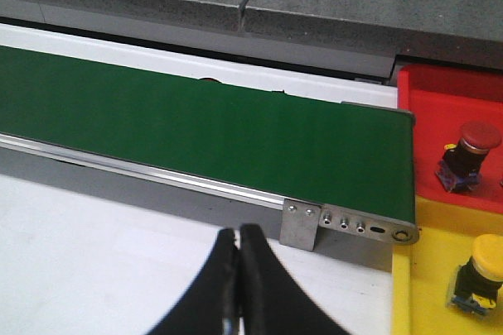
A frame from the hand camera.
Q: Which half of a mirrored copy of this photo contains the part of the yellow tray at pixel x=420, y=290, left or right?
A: left
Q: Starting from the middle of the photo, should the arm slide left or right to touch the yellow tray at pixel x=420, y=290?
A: right
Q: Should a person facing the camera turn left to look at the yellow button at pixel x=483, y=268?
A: yes
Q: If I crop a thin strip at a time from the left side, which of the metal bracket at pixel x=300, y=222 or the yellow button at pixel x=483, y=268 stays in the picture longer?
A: the yellow button
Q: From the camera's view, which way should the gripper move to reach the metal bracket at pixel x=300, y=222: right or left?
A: right
